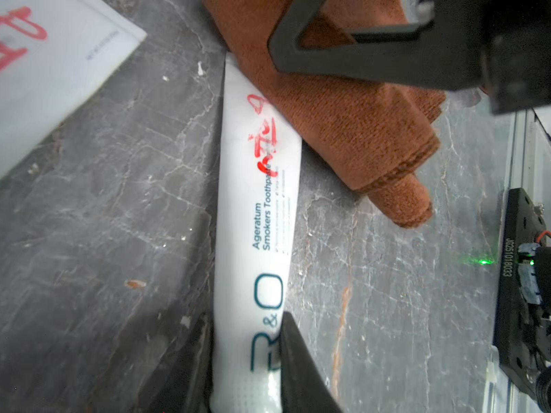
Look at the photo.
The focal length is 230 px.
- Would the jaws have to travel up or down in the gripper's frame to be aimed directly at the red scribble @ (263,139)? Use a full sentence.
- In the tool frame, the vertical direction toward the red scribble @ (263,139) is up.
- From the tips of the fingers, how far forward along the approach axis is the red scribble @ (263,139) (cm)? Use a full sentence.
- The forward distance from the fingertips along the tool axis to the red scribble @ (263,139) is 5.3 centimetres.
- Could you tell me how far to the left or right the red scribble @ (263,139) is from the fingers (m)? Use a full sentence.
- For the fingers to line up with the red scribble @ (263,139), the hand should shift 0.010 metres to the right.
